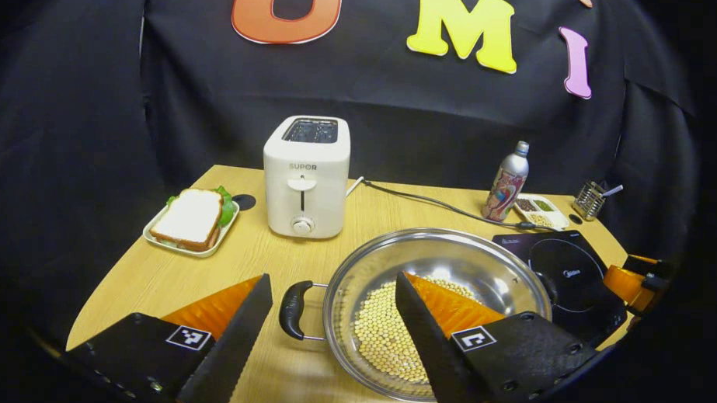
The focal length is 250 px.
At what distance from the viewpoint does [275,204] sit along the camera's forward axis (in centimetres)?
33.0

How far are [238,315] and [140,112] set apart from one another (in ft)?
2.14

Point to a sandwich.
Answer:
(191, 218)

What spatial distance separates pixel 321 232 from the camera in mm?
366

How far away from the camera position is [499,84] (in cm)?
54.0

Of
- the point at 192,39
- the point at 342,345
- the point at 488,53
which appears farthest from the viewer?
the point at 488,53

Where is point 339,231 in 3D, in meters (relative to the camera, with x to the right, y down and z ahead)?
(-0.030, 0.053, 0.384)

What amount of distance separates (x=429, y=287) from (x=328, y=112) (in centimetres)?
52.9

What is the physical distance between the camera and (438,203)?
502 mm

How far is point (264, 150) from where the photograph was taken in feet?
0.98

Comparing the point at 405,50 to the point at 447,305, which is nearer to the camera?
the point at 447,305

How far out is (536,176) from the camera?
67.5cm

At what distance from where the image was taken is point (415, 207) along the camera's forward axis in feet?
1.62

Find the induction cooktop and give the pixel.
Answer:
(569, 272)

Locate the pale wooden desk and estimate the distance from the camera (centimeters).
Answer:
(195, 272), 27.2 centimeters

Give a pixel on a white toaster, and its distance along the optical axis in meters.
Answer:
[305,175], 0.304 meters

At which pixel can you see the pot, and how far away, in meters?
(386, 331), 0.248 meters

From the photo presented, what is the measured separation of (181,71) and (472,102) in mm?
770

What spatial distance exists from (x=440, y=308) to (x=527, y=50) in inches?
31.72

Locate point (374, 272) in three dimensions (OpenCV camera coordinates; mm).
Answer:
(21, 99, 290)

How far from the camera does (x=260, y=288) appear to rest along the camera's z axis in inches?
5.24

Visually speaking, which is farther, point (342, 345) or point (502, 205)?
point (502, 205)
